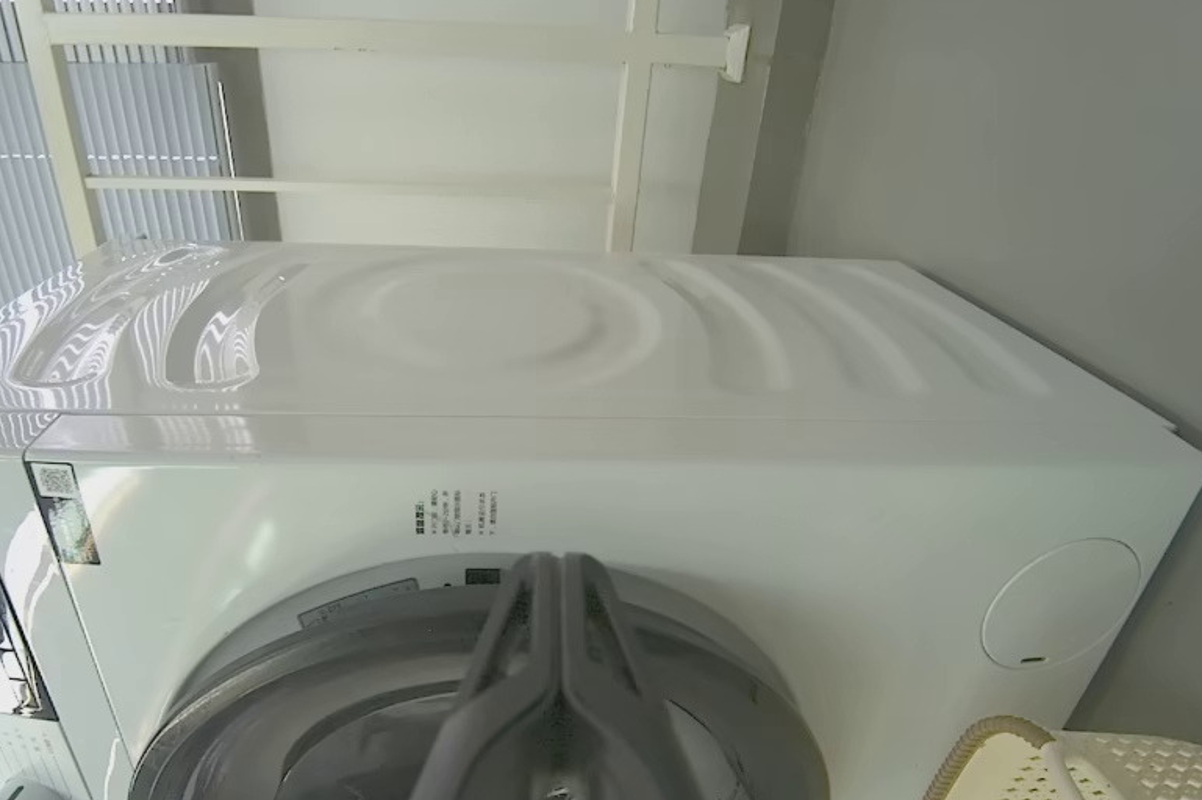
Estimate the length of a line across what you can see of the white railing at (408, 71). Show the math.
Actual span ≈ 89.2 cm
Edges: (30, 71), (743, 71)
Span in the image = 743 - 30 = 713 px
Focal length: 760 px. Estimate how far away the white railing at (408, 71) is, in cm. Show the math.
Depth = focal length * actual span / span in the image = 760 * 89.2 / 713 = 95.1 cm
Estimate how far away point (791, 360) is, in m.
0.514
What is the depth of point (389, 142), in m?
1.093
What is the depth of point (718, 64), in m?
1.020
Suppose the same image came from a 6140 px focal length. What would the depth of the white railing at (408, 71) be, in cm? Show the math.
Depth = focal length * actual span / span in the image = 6140 * 89.2 / 713 = 768.1 cm
